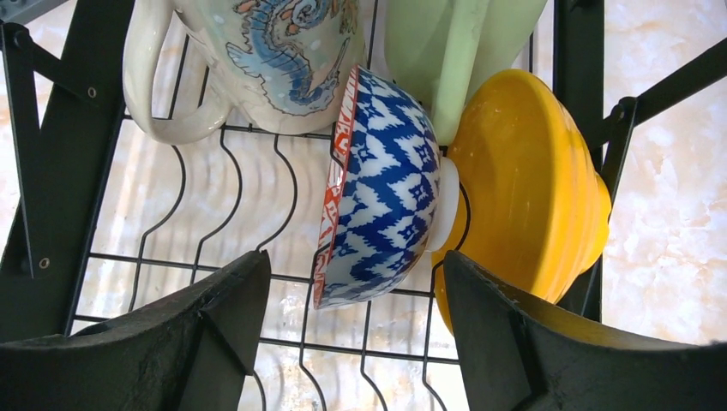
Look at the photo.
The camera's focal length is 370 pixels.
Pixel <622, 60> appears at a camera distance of 27 cm.
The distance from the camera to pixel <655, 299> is 24 cm.
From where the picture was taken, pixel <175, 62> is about 26 cm away.
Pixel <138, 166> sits 26 cm from the camera.
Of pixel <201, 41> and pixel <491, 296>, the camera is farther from pixel <201, 41>.
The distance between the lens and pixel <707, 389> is 4 cm.
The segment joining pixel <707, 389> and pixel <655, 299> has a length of 25 cm.
